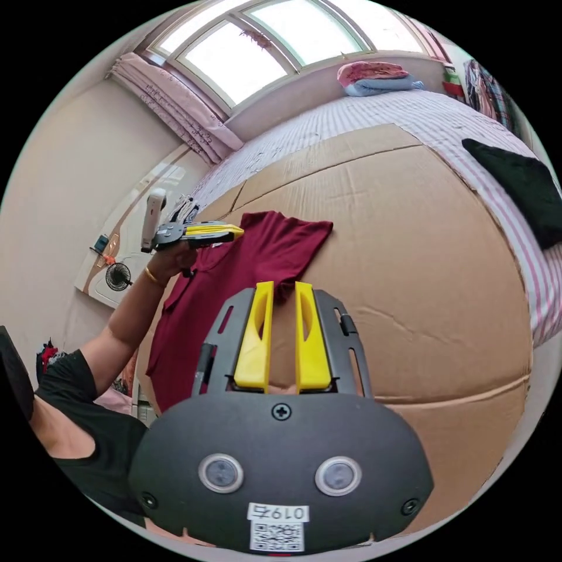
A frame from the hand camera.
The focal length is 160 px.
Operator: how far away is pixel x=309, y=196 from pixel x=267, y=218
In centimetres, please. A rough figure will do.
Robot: 12 centimetres.
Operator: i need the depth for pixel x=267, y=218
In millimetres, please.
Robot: 415 millimetres.
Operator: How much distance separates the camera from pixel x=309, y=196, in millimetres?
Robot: 390 millimetres.
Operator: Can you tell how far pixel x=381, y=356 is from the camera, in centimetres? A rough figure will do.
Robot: 17 centimetres.
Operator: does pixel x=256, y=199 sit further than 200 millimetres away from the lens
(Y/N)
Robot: Y.
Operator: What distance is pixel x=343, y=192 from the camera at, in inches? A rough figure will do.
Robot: 13 inches.
